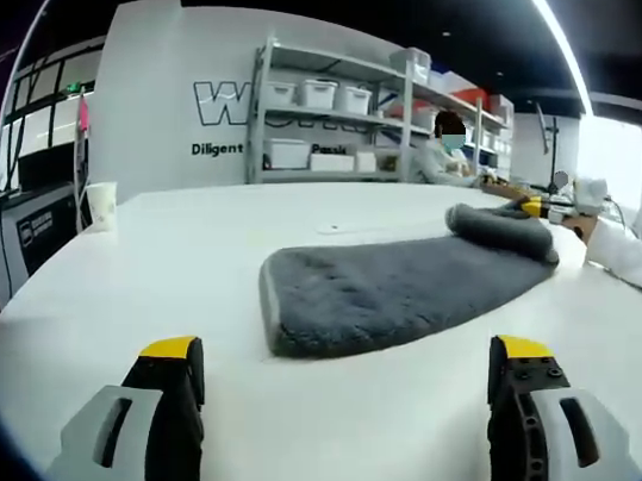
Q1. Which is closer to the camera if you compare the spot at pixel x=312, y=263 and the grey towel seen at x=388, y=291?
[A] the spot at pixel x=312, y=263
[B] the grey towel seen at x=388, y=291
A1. B

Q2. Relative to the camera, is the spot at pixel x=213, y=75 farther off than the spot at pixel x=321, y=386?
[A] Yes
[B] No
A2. A

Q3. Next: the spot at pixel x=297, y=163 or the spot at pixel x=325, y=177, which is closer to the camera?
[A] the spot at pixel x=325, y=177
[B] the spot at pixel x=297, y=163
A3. B

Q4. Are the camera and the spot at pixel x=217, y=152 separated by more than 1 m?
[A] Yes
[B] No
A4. A

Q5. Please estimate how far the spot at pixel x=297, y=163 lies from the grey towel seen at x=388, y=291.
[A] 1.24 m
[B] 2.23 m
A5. B

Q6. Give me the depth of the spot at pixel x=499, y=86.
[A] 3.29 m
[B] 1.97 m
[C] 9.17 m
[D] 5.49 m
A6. A

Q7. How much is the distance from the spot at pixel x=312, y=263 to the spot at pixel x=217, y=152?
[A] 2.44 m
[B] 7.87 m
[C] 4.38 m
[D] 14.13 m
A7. A

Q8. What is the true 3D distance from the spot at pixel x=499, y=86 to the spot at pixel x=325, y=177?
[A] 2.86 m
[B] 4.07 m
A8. B

